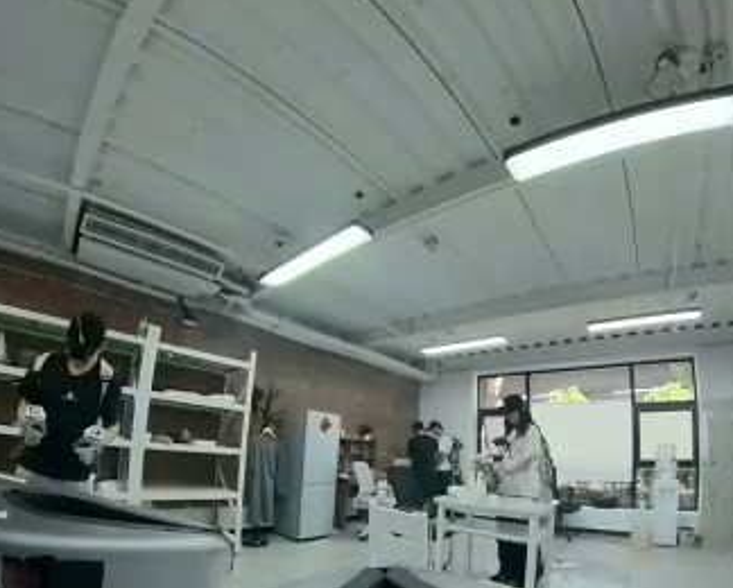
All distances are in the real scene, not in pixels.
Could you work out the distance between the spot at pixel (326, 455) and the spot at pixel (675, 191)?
Somewhere around 13.2 feet.
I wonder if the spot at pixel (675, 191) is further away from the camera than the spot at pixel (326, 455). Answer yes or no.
no
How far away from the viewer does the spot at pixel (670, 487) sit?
It's roughly 8.9 feet from the lens.
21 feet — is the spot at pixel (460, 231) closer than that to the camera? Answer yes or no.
yes
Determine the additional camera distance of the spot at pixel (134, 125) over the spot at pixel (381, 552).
I'd say 2.1 feet.
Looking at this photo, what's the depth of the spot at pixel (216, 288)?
Close to 10.9 feet.
